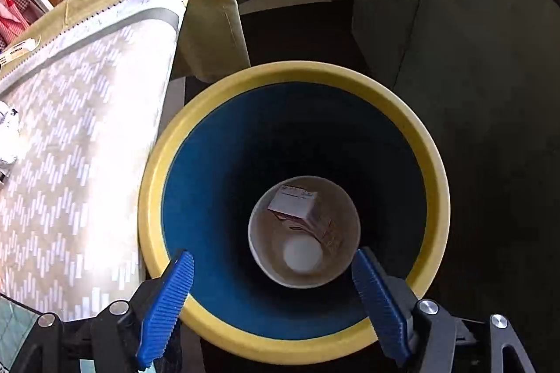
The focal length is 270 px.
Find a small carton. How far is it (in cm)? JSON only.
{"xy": [299, 208], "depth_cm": 29.4}
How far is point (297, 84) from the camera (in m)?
0.23
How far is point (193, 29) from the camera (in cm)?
38.9
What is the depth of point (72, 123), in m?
0.19
